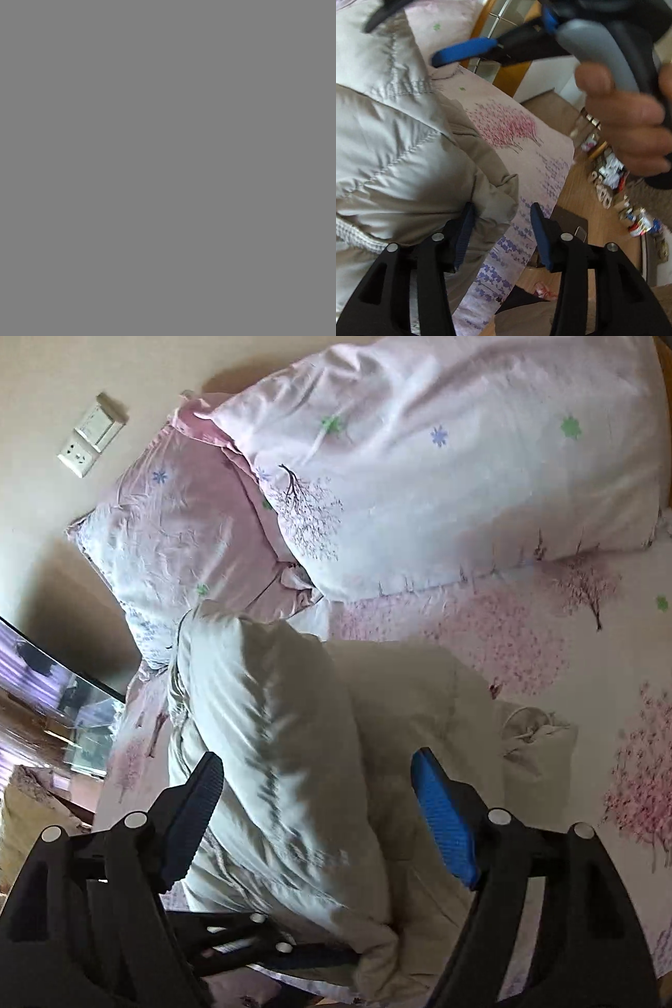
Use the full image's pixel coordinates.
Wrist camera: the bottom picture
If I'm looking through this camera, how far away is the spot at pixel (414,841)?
Approx. 6.1 inches
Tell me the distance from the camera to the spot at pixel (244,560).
Approx. 17.7 inches
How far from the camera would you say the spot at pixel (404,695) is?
Approx. 7.1 inches
